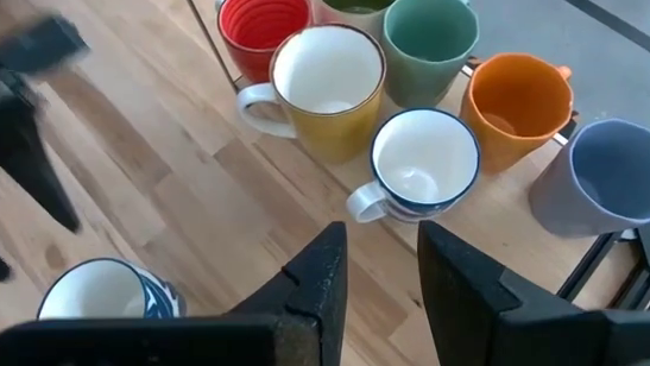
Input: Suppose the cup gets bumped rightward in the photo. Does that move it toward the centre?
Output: yes
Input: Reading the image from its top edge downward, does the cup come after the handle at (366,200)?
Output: yes
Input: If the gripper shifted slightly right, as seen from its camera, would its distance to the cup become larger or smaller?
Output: larger
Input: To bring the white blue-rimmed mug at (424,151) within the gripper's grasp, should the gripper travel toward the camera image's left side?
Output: no
